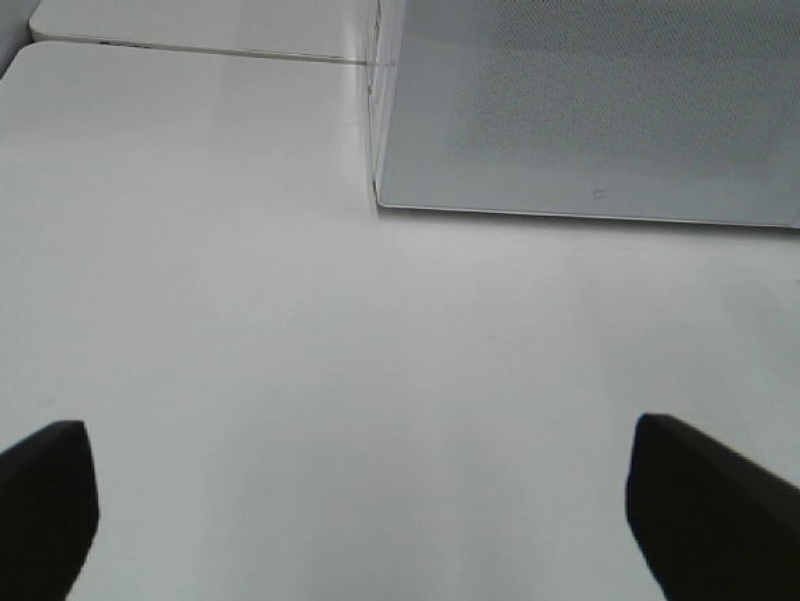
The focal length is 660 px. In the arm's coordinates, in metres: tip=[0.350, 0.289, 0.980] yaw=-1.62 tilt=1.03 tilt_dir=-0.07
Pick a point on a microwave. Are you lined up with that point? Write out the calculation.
Microwave: at (583, 108)
Spot straight below the gripper: below the picture
Error right in the picture: about 0.164 m
Error up in the picture: about 0.347 m
Picture right, in the arm's axes = (cos(yaw), sin(yaw)) = (cos(-1.62), sin(-1.62)) = (-0.049, -0.999)
Picture up, in the arm's axes = (-sin(yaw), cos(yaw)) = (0.999, -0.049)
Move = error right * picture right + error up * picture up = 0.164 * (-0.049, -0.999) + 0.347 * (0.999, -0.049) = (0.339, -0.181) m
Goal = tip + move = (0.350, 0.289) + (0.339, -0.181) = (0.689, 0.108) m
Distance to move = sqrt(0.339^2 + (-0.181)^2) = 0.384 m
Lined up (within 0.02 m)? 0.384 >= 0.02, so no
